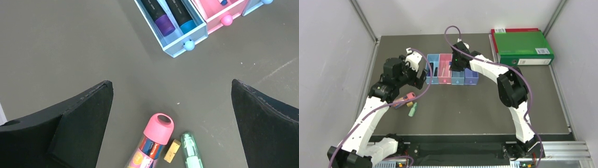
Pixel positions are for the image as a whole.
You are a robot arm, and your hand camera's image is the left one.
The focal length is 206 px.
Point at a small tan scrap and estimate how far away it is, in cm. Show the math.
Position in the image: (171, 151)
Opposite edges: (166, 161), (178, 140)
Span in the image = √((178 - 166)² + (161 - 140)²) = 24 px
Real span ≈ 3.7 cm
Distance = focal length · real span / span in the image = 206 · 3.7 / 24 = 31.8 cm
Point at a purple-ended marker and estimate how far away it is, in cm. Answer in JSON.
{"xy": [155, 10], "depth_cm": 37.9}
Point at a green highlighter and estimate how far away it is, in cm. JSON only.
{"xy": [193, 166], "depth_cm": 32.4}
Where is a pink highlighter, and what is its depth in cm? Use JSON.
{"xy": [148, 151], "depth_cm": 31.7}
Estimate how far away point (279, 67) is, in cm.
34.2
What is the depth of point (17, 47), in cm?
44.2
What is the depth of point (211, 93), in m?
0.35
